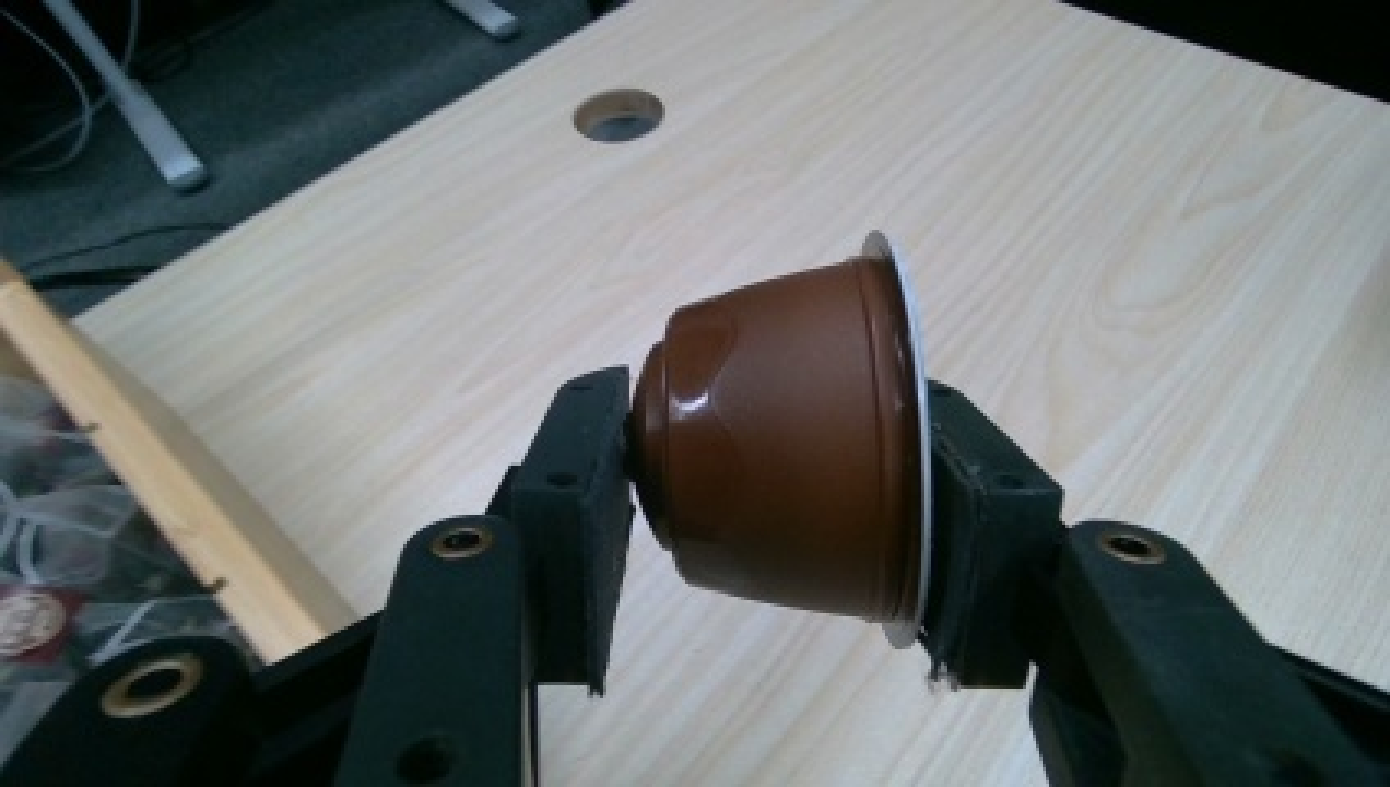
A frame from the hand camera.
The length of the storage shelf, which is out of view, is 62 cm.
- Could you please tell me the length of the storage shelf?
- The storage shelf is 62 cm long.
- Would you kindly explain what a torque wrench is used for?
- A torque wrench is used to tighten a nut or bolt to a chosen amount of turning force.
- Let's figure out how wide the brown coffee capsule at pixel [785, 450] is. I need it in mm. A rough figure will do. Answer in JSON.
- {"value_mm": 34}
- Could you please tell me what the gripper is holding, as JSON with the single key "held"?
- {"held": "brown coffee capsule"}
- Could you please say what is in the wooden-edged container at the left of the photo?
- Clear, plastic-looking items and something red with a pale round mark are in the wooden-edged container.
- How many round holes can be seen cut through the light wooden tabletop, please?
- There is one round hole in the tabletop.
